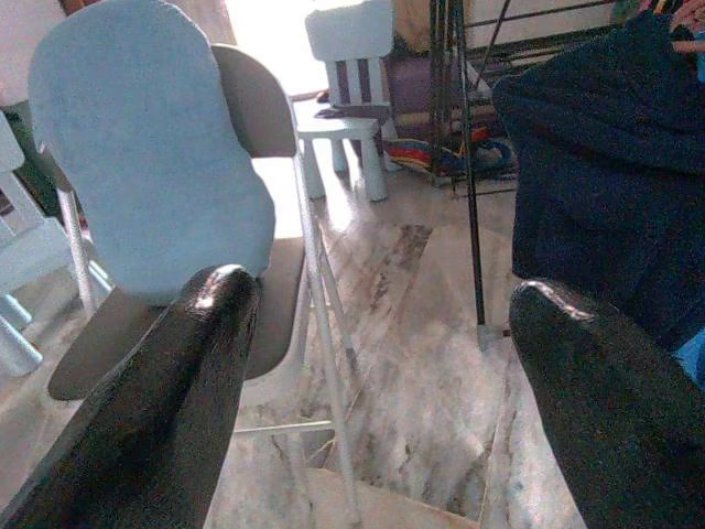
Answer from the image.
[request] Report the depth value at pixel 550,266.
[reply] Estimated at 59 cm.
[request] am i right that pixel 382,344 is further from camera than pixel 545,115
[reply] Yep
[request] Give me the range from the camera to pixel 149,254.
[reply] It's roughly 70 cm from the lens.
